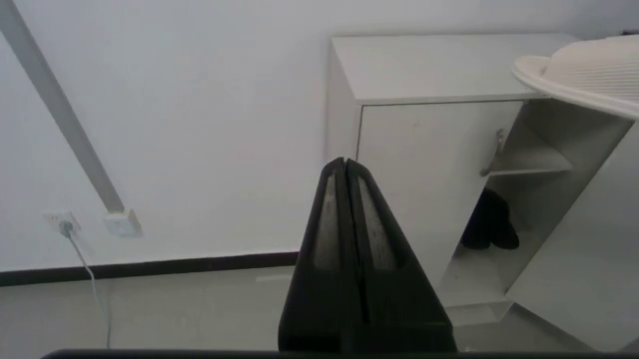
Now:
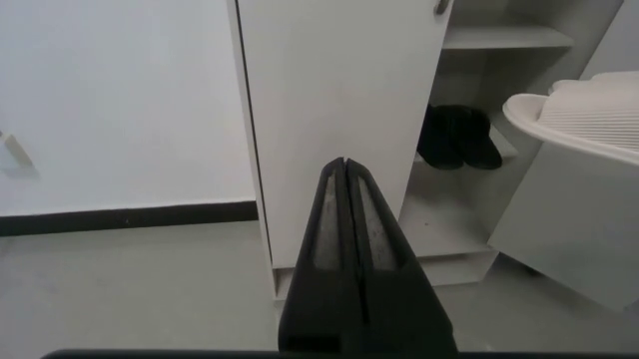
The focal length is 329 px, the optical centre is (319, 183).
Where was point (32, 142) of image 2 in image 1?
[149, 214]
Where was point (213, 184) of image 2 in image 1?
[282, 239]
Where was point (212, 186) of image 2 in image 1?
[281, 241]
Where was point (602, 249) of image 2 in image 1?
[595, 313]
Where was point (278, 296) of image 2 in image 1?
hidden
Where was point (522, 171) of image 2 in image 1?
[536, 249]
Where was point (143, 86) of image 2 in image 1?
[241, 176]
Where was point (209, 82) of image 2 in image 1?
[292, 173]
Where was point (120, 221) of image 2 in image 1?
[204, 266]
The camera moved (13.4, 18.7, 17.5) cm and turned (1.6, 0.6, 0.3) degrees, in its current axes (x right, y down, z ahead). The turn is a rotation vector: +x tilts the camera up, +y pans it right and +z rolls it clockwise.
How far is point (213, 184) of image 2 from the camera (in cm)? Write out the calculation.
Same point in image 1: (282, 239)
Lens distortion: small
Corrected for the turn = (282, 239) rotated by (-1.6, -0.6, -0.3) degrees = (279, 249)
Disparity in x = 279 - 213 = 66 px
Pixels from centre = 279 - 319 = -40 px
Depth = (focal length · move right - pixels from centre · move ahead) / disparity = (329 · 13.4 - (-40) · 17.5) / 66 = (4408.6 - (-700)) / 66 = 5108.6 / 66 = 77.4 cm
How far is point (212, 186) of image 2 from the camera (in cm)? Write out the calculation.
Same point in image 1: (281, 241)
Lens distortion: small
Corrected for the turn = (281, 241) rotated by (-1.6, -0.6, -0.3) degrees = (278, 251)
Disparity in x = 278 - 212 = 66 px
Pixels from centre = 278 - 319 = -41 px
Depth = (focal length · move right - pixels from centre · move ahead) / disparity = (329 · 13.4 - (-41) · 17.5) / 66 = (4408.6 - (-717.5)) / 66 = 5126.1 / 66 = 77.7 cm
